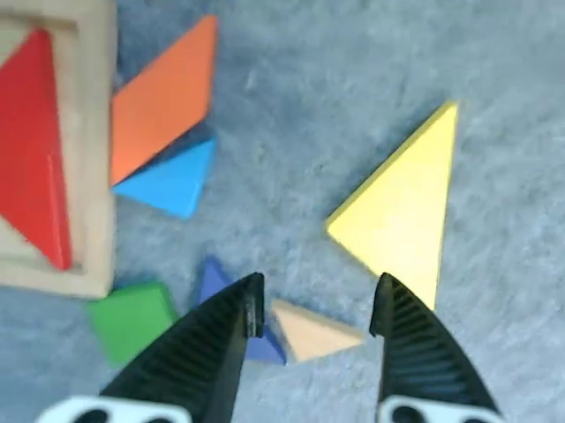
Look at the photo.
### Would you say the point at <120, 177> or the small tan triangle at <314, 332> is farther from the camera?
The small tan triangle at <314, 332>.

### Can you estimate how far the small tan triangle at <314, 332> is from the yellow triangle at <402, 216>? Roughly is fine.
67 millimetres.

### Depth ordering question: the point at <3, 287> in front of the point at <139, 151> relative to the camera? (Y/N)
N.

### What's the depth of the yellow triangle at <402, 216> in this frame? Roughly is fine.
165 millimetres.

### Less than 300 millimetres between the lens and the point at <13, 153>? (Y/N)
Y.

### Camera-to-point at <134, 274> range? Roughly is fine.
184 millimetres.

